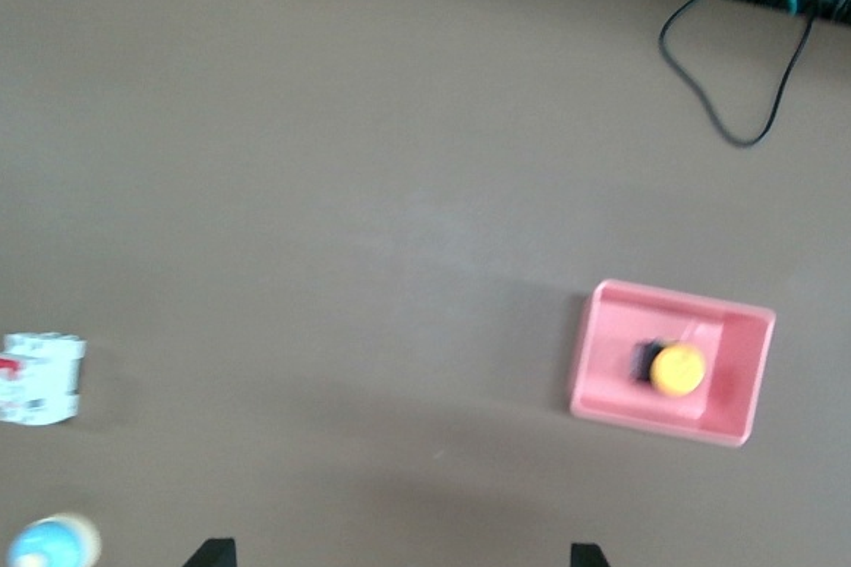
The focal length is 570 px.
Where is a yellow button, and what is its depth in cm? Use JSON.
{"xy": [678, 369], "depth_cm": 44.3}
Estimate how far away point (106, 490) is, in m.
0.54
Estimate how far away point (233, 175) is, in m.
0.52
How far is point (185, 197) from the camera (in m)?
0.53
